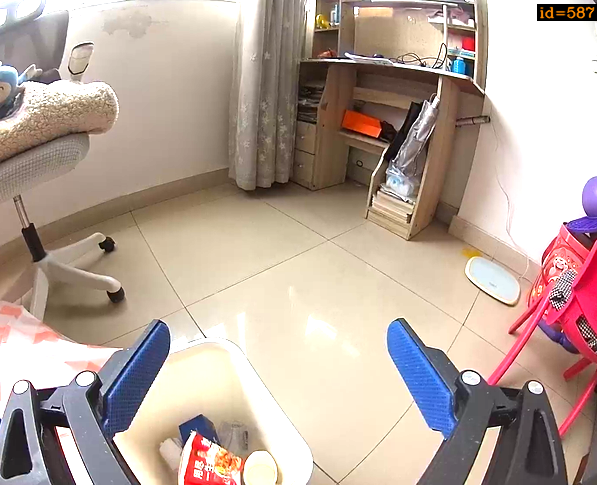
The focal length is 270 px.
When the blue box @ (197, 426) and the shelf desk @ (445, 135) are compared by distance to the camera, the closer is the blue box.
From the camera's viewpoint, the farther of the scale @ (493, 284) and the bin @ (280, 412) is the scale.
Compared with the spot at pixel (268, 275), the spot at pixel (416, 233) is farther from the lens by 29.2 cm.
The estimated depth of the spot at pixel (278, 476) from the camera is 30.3 cm.
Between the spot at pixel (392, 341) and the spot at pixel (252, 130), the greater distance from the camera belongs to the spot at pixel (252, 130).
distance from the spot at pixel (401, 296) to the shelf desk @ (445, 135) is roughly 68.9 cm
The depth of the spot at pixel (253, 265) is 88.4 cm.
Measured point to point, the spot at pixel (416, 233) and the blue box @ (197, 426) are 111.7 cm apart.
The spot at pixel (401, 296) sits 80.4 cm from the camera.
